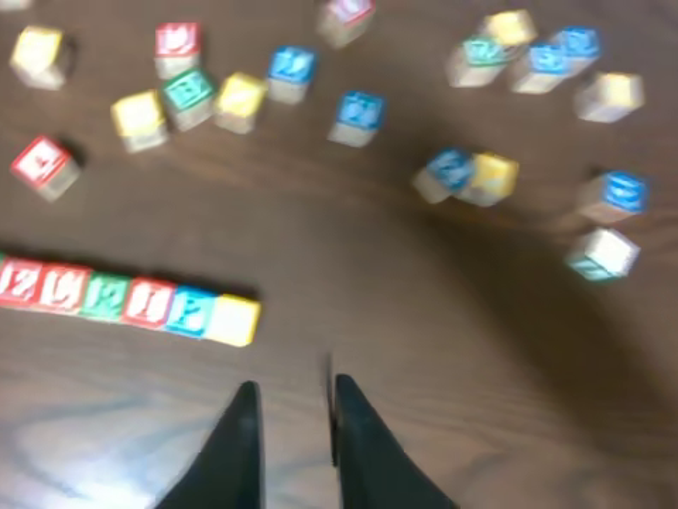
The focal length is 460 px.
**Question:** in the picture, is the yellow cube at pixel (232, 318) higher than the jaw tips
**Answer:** yes

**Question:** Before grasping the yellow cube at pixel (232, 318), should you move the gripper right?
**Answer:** no

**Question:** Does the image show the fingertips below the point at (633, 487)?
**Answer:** no

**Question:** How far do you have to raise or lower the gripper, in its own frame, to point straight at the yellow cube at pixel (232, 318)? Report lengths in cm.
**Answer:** down 10.8cm

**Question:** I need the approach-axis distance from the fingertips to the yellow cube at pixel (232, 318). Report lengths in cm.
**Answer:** 20.7cm

